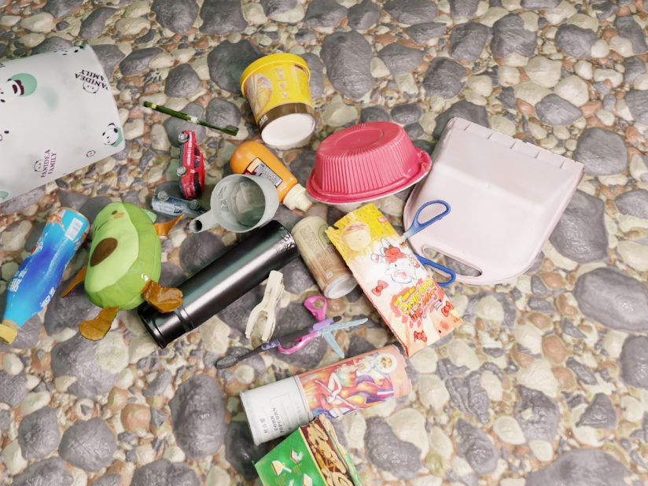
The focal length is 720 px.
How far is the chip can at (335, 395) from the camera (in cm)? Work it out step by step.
Opposite edges: (246, 419), (406, 365)
Real size parallel to the image plane: about 21.9 cm
Size in the image = sqrt((406 - 246)^2 + (419 - 365)^2) = 169 px
Depth = focal length * real size / size in the image = 720 * 21.9 / 169 = 93.3 cm
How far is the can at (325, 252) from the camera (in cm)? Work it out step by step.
Opposite edges: (303, 218), (342, 296)
Real size parallel to the image plane: about 12.8 cm
Size in the image = sqrt((342 - 303)^2 + (296 - 218)^2) = 87 px
Depth = focal length * real size / size in the image = 720 * 12.8 / 87 = 105.9 cm
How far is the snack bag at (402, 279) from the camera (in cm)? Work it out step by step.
Opposite edges: (350, 211), (437, 340)
Real size parallel to the image plane: about 21.5 cm
Size in the image = sqrt((437 - 350)^2 + (340 - 211)^2) = 156 px
Depth = focal length * real size / size in the image = 720 * 21.5 / 156 = 99.2 cm
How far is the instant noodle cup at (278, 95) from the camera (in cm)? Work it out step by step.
Opposite edges: (279, 53), (278, 149)
Real size parallel to the image plane: about 16.0 cm
Size in the image = sqrt((279 - 278)^2 + (149 - 53)^2) = 96 px
Depth = focal length * real size / size in the image = 720 * 16.0 / 96 = 120.0 cm
